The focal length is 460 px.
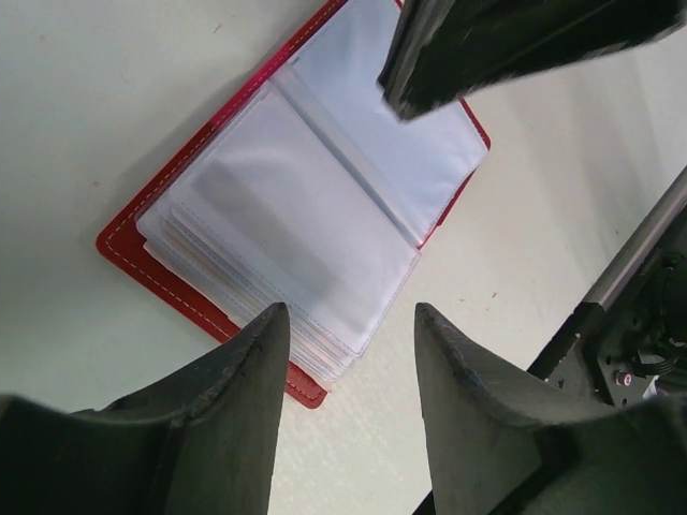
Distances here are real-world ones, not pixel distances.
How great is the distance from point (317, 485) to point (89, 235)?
0.134 m

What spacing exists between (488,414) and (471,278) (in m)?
0.181

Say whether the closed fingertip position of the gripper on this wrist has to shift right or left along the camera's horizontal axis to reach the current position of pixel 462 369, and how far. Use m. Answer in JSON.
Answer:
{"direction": "right", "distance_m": 0.021}

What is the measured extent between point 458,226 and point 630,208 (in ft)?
0.571

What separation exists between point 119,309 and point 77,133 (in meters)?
0.057

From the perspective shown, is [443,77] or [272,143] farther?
[272,143]

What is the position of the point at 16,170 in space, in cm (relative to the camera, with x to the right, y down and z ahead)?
(-9.7, -2.6, 13.8)

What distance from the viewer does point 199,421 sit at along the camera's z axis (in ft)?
0.213

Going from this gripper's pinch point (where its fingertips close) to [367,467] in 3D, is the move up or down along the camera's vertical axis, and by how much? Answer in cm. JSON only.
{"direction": "down", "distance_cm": 7.8}

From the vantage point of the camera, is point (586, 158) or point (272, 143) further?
point (586, 158)

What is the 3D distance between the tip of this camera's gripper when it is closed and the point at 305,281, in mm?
31

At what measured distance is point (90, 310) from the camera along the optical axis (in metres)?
0.149

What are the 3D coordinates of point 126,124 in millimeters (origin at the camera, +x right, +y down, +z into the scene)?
(-71, -43, 153)

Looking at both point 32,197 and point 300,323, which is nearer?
point 32,197

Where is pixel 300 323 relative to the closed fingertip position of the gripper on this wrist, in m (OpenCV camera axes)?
(-0.018, 0.006, 0.022)

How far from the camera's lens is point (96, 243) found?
149mm

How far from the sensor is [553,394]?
0.077 metres

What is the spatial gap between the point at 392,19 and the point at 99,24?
0.392 feet

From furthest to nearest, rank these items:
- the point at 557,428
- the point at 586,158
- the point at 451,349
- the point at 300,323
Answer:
the point at 586,158, the point at 300,323, the point at 451,349, the point at 557,428

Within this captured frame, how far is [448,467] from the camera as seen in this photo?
0.313 ft

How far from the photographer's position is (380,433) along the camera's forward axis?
0.213 m

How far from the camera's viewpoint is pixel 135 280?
0.510 ft

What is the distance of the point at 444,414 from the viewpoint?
9.8 cm

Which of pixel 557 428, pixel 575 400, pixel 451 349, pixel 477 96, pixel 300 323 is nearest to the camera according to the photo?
pixel 557 428

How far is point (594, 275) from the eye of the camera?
0.302 metres

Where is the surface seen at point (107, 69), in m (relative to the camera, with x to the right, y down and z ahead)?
(-0.076, -0.061, 0.149)
